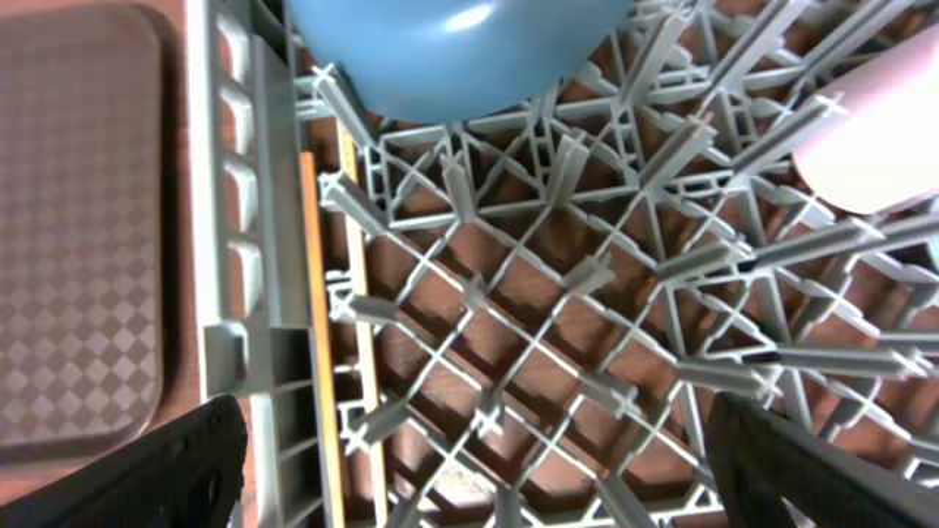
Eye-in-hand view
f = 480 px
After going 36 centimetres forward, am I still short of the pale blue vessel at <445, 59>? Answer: no
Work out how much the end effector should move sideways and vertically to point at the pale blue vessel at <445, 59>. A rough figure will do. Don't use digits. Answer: left by one centimetre / up by seven centimetres
